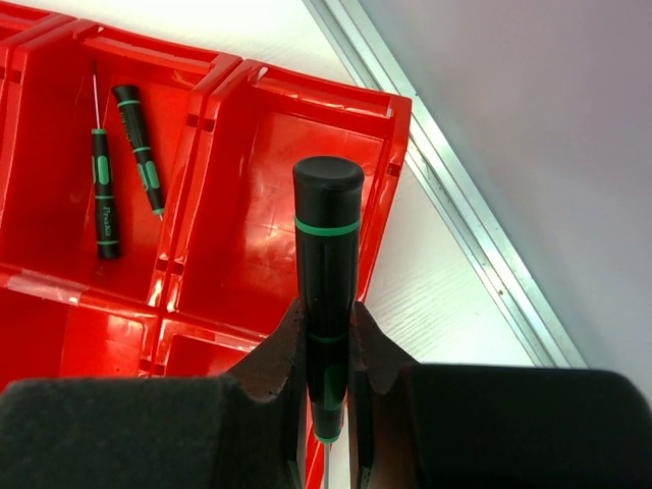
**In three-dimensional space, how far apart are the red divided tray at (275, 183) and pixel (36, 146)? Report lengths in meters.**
0.16 metres

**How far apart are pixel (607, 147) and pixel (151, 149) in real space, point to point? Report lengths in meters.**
0.30 metres

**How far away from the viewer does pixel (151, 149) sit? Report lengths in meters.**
0.31 metres

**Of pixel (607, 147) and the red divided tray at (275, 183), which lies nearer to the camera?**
Pixel (607, 147)

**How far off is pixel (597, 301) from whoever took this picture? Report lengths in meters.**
0.26 metres

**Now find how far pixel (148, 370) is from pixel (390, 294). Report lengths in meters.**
0.18 metres

